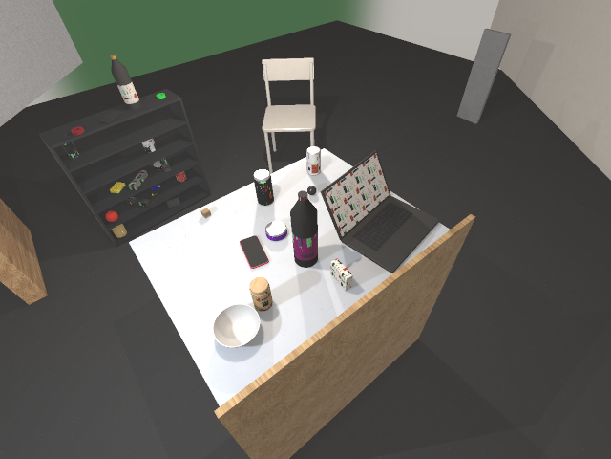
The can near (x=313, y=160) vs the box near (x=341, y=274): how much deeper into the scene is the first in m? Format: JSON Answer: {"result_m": 0.41}
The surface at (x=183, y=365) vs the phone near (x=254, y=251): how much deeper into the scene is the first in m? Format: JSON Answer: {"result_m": 0.59}
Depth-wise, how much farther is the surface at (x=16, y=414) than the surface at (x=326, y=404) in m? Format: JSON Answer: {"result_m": 0.30}
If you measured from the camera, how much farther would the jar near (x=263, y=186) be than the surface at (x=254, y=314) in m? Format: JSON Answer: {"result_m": 0.32}
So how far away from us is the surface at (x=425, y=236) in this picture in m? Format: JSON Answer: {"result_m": 1.27}
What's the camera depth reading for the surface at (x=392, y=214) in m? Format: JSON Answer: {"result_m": 1.35}
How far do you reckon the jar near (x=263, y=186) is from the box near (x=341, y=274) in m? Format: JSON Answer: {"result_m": 0.51}
